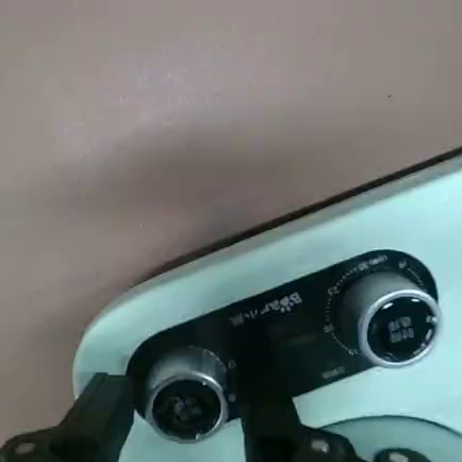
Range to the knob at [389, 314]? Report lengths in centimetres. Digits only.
15
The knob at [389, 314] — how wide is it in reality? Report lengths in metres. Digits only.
0.04
